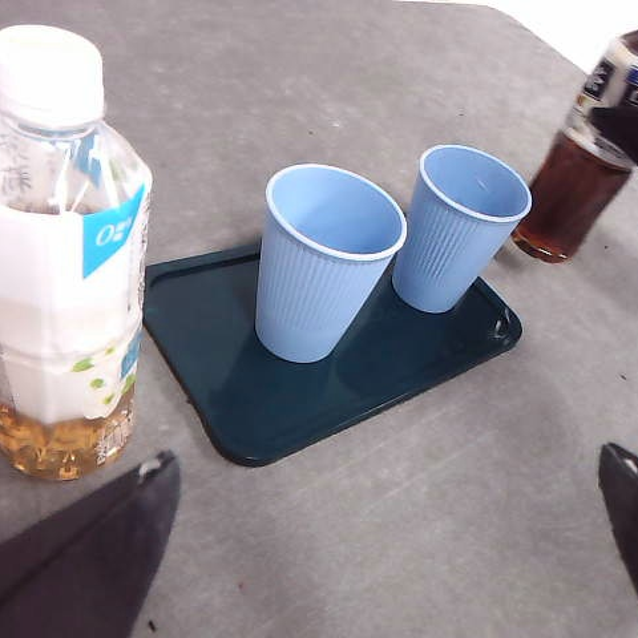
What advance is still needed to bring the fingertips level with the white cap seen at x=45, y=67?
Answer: 8.4 cm
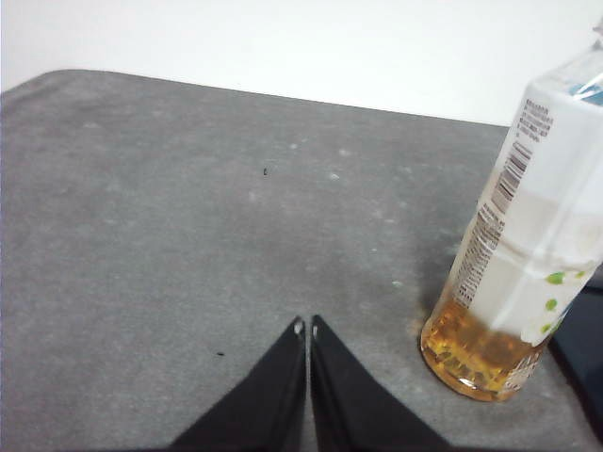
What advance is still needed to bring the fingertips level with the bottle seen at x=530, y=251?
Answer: 7.5 cm
